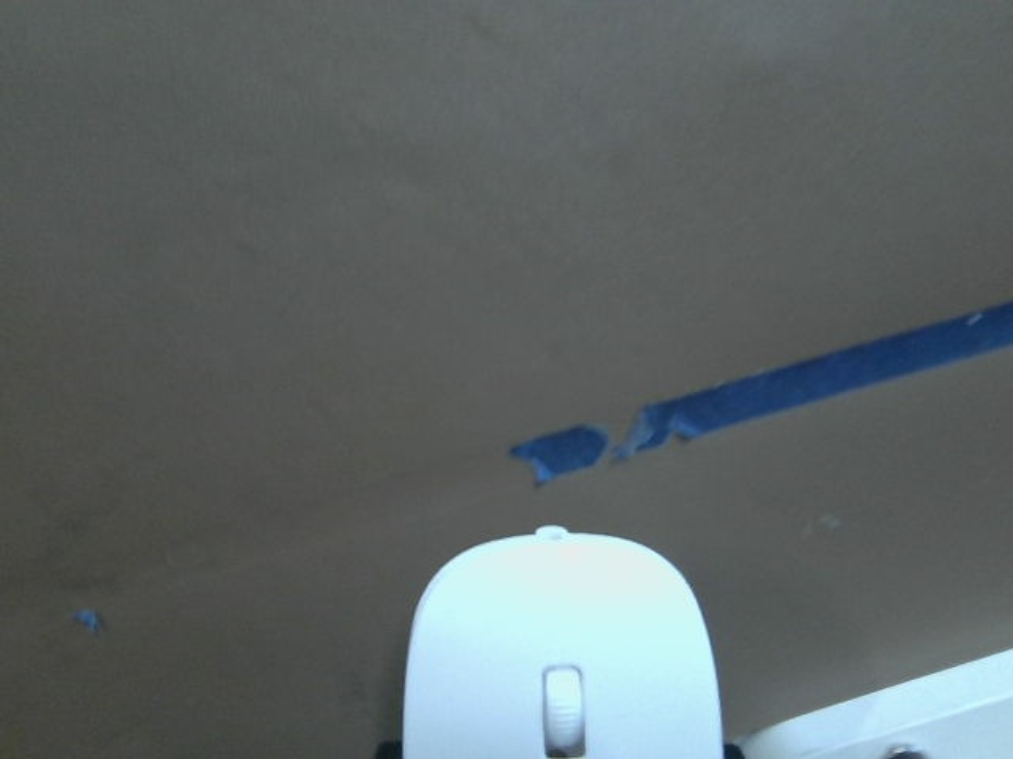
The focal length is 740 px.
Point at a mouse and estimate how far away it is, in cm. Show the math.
Location: (561, 641)
Edge pixels: (409, 641), (709, 641)
Size in the image = 709 - 409 = 300 px
Real size ≈ 5.6 cm
Depth = focal length * real size / size in the image = 740 * 5.6 / 300 = 13.8 cm
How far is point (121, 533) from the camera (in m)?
0.168
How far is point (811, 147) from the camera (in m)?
0.161
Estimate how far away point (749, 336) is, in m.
0.167
